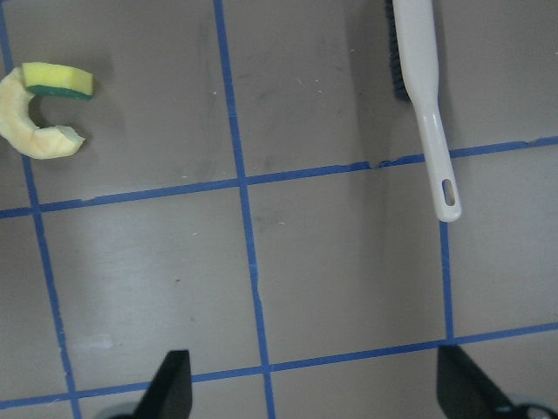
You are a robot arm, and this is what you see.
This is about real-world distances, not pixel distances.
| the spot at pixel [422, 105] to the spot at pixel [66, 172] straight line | 0.41 m |
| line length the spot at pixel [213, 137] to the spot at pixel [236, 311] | 0.21 m |
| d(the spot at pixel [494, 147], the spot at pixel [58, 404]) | 0.63 m |
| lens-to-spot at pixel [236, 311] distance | 0.50 m |
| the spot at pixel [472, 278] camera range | 0.51 m |
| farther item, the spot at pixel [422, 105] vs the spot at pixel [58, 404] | the spot at pixel [58, 404] |
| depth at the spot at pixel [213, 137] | 0.47 m |
